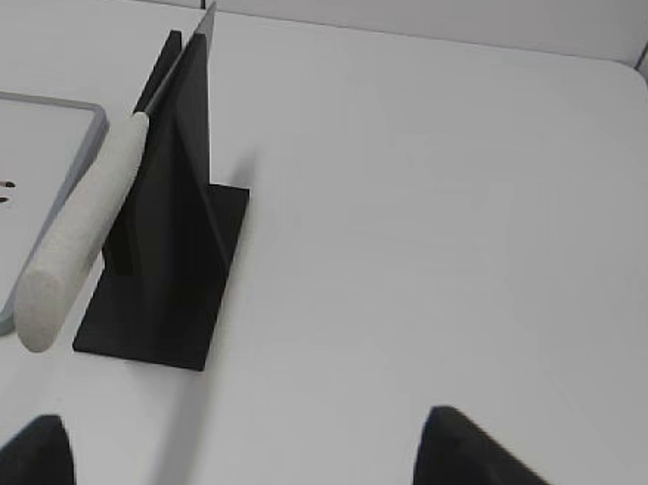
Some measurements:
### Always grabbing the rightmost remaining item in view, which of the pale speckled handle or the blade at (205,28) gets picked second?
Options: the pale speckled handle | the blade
the pale speckled handle

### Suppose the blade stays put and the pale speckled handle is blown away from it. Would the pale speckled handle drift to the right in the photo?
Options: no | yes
no

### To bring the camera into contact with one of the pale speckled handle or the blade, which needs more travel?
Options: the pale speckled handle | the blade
the blade

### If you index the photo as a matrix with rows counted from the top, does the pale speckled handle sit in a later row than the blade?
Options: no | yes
yes

